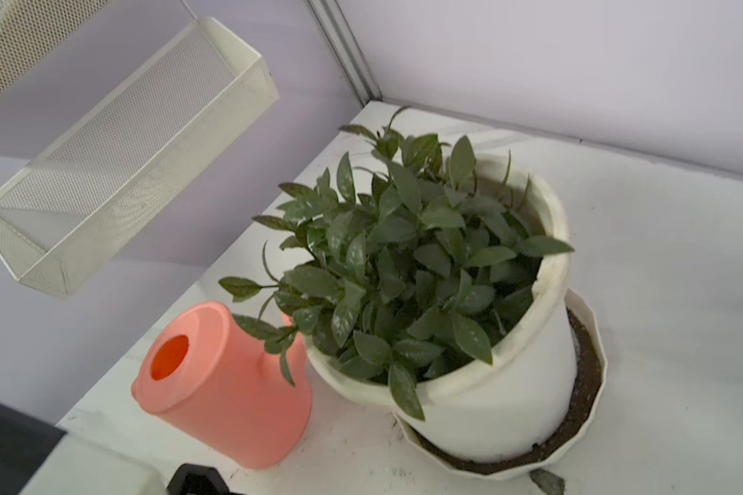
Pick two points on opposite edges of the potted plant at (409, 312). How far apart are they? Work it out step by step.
Real size ≈ 14.8 cm
Opposite edges: (363, 403), (491, 157)
Apparent size = √((491 − 363)² + (403 − 157)²) = 277 px
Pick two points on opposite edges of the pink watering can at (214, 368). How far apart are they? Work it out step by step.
Real size ≈ 14.4 cm
Opposite edges: (159, 337), (307, 421)
Apparent size = √((307 − 159)² + (421 − 337)²) = 170 px
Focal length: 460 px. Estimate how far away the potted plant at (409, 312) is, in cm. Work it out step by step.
Depth = focal length × real size ÷ apparent size = 460 × 14.8 ÷ 277 = 24.6 cm
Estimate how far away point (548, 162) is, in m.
0.47
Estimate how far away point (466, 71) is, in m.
0.56
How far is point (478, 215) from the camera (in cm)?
23.4
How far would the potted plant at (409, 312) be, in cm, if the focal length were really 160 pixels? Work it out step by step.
Depth = focal length × real size ÷ apparent size = 160 × 14.8 ÷ 277 = 8.5 cm
